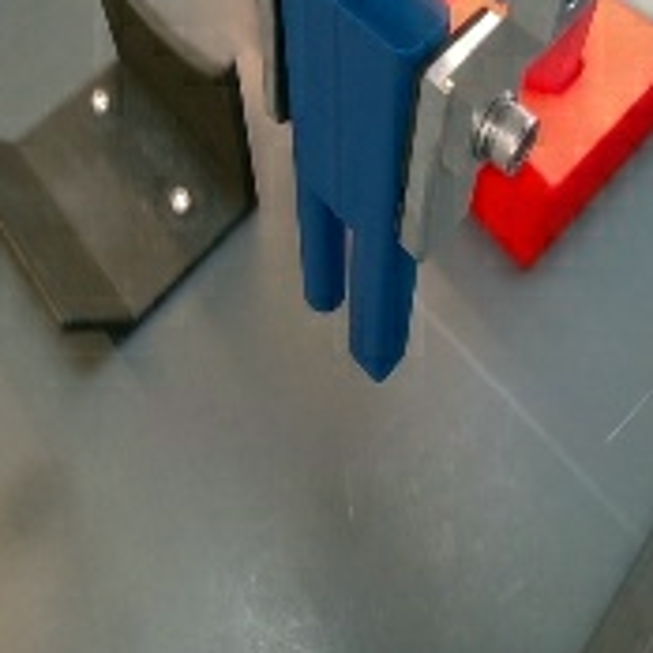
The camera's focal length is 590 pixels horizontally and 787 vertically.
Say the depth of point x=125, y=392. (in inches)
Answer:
10.6 in
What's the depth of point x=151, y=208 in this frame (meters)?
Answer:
0.298 m
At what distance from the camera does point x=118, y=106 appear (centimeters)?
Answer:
32.4 cm
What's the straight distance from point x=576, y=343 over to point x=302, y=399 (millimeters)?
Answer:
128 mm
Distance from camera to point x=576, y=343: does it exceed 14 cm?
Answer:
Yes
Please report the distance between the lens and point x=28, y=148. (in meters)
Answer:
0.315 m
